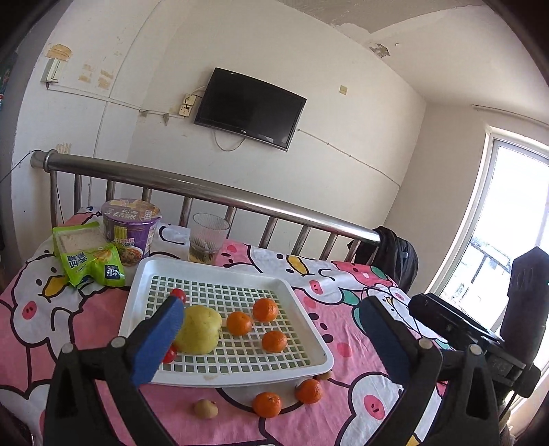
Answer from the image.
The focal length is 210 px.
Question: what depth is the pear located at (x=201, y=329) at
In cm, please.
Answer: 22.6 cm

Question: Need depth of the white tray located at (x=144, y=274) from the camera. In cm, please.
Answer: 32.3 cm

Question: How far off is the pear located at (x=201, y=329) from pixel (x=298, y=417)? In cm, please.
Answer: 18.4 cm

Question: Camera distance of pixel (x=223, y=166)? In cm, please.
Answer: 156.1 cm

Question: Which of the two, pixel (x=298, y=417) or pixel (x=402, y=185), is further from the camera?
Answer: pixel (x=402, y=185)

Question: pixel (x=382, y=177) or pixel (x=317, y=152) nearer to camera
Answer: pixel (x=317, y=152)

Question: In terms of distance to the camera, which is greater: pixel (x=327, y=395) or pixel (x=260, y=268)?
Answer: pixel (x=260, y=268)

